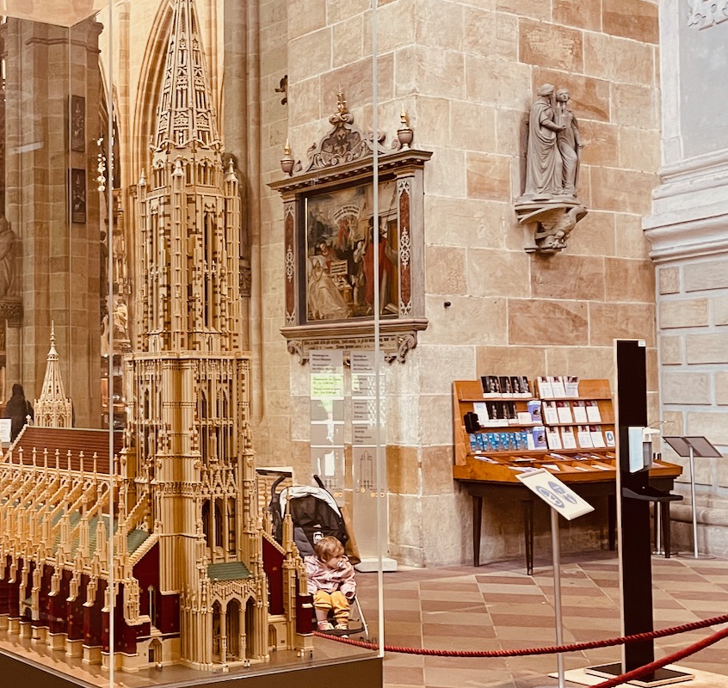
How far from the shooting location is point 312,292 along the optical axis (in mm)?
12601

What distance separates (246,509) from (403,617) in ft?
16.6

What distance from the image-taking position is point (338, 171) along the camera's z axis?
12.2m

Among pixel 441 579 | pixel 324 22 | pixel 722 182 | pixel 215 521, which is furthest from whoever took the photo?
pixel 722 182

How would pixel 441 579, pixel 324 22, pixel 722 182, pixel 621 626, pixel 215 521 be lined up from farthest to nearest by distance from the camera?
pixel 722 182 → pixel 441 579 → pixel 621 626 → pixel 324 22 → pixel 215 521

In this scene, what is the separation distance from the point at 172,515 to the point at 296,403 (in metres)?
1.20

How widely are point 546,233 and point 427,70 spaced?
2.09 meters

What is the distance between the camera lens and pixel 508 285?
41.1 feet

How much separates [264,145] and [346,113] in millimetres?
6093

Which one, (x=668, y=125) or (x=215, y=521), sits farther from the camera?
(x=668, y=125)

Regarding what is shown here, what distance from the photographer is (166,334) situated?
13.3ft

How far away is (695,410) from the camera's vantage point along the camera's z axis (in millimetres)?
13533

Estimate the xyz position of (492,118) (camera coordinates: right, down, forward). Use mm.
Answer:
(1302, -2300, 12472)

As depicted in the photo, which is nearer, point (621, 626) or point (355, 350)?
point (621, 626)

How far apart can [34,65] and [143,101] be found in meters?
0.84

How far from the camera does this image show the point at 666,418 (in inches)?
552

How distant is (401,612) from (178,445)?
17.9ft

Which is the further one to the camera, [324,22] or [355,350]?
[355,350]

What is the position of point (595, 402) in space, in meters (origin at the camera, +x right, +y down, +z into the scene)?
(2.44, 0.61, 13.05)

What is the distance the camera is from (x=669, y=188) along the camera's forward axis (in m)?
13.7

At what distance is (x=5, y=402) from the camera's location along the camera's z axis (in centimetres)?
478

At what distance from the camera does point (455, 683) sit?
720 centimetres

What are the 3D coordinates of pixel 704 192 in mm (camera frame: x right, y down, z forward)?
(3624, -1624, 13253)
